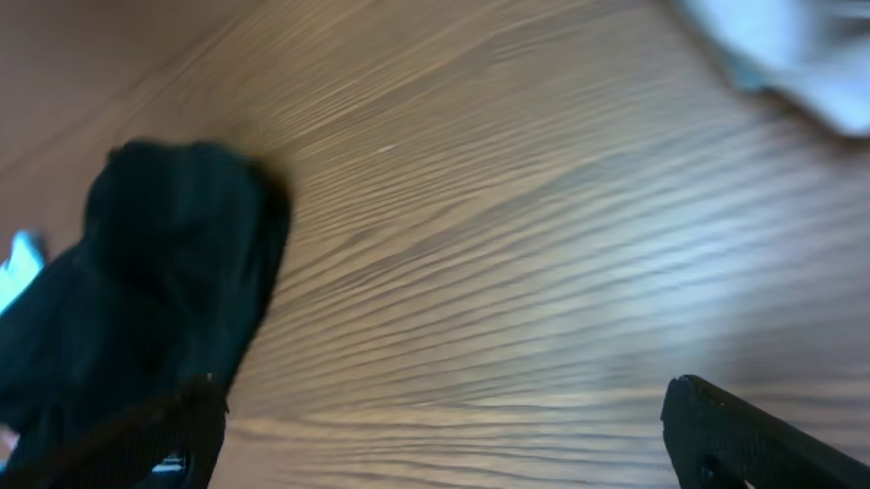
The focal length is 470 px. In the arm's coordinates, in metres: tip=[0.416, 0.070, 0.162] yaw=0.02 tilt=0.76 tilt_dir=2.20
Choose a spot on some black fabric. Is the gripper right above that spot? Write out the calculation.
Black fabric: at (136, 314)
Going straight down, the gripper lands at: (601, 345)
Error right in the picture: about -0.387 m
Error up in the picture: about 0.012 m
Picture right, in the arm's axes = (cos(yaw), sin(yaw)) = (cos(0.02), sin(0.02)) = (1.000, 0.020)
Picture up, in the arm's axes = (-sin(yaw), cos(yaw)) = (-0.020, 1.000)
Move = error right * picture right + error up * picture up = -0.387 * (1.000, 0.020) + 0.012 * (-0.020, 1.000) = (-0.387, 0.004) m
Target = tip + move = (0.416, 0.070) + (-0.387, 0.004) = (0.029, 0.074) m
Distance to move = sqrt((-0.387)^2 + 0.004^2) = 0.387 m
Lined up (within 0.02 m)? 0.387 >= 0.02, so no
